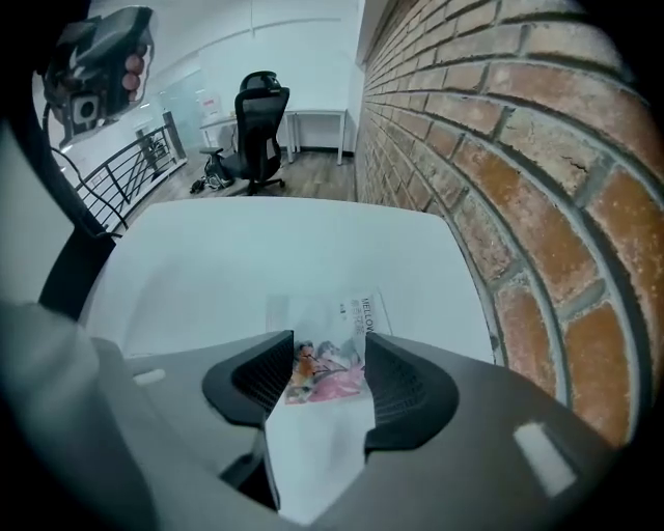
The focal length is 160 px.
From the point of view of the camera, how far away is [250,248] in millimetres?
155

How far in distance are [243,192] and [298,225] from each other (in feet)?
5.863

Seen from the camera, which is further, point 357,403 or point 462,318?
point 462,318

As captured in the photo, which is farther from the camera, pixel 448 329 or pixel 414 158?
pixel 414 158

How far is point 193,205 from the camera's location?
0.201 m

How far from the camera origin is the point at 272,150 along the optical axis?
3.367 ft

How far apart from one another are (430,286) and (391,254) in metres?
0.050

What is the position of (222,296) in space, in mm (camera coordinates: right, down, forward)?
(-100, 32, 124)

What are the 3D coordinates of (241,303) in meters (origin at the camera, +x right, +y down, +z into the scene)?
(-0.079, 0.036, 0.122)

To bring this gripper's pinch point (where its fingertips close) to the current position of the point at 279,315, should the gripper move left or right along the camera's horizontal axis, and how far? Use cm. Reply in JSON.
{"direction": "left", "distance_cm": 3.5}

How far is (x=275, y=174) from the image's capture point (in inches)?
71.33

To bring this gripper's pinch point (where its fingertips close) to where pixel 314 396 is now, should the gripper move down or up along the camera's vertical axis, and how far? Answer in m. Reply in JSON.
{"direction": "down", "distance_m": 0.039}

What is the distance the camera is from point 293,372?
0.351 feet

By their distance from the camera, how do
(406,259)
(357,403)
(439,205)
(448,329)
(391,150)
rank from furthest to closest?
1. (391,150)
2. (439,205)
3. (406,259)
4. (448,329)
5. (357,403)

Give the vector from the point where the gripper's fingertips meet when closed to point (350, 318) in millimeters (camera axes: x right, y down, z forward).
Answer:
(21, -8, 11)

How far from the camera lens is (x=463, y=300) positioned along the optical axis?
129 millimetres

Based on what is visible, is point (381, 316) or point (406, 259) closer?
point (381, 316)

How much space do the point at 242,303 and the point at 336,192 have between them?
5.480ft

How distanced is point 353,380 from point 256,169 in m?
1.354

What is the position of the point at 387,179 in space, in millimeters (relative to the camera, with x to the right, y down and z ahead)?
(199, -294, 503)

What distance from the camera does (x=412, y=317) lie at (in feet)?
0.388

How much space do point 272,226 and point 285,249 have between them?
40 millimetres

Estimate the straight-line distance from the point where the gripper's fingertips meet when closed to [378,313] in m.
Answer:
0.048

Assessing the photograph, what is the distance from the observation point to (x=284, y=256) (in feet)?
0.493

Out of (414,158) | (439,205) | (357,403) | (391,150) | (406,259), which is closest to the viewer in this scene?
(357,403)

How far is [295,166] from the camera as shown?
6.418 ft

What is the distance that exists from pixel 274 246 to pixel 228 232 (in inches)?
2.68
